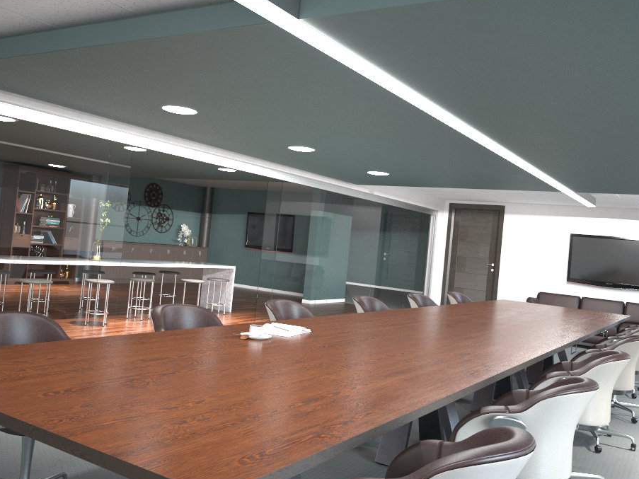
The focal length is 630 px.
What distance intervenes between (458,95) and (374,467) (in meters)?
2.05

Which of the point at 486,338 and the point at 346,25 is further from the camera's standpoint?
the point at 486,338

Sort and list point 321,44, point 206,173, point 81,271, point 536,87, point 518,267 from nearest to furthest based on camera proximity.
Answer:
point 321,44 < point 536,87 < point 81,271 < point 206,173 < point 518,267

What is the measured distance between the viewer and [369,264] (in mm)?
9579

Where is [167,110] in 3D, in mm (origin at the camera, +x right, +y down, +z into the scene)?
(-1103, -934, 4533)

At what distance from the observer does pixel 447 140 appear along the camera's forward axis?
4.72 meters

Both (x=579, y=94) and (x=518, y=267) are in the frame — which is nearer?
(x=579, y=94)

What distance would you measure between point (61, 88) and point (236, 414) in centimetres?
325

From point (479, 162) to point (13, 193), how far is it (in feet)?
12.7

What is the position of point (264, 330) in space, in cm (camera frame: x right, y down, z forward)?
(-27, 44, 309)

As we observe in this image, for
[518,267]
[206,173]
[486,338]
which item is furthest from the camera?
[518,267]

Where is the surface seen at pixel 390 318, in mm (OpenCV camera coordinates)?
(485, 537, 4267)

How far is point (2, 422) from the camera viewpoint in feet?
4.85

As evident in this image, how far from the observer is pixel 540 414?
2.21 m

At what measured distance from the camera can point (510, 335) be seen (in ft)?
13.1

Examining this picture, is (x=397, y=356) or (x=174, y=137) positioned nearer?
(x=397, y=356)

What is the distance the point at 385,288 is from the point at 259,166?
3.83 m

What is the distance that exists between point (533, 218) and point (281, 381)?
9651 millimetres

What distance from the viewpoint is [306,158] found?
21.3 ft

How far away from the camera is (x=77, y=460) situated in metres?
3.09

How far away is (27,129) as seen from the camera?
471cm

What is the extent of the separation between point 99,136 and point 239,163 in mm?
1831

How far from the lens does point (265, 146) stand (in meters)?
5.95
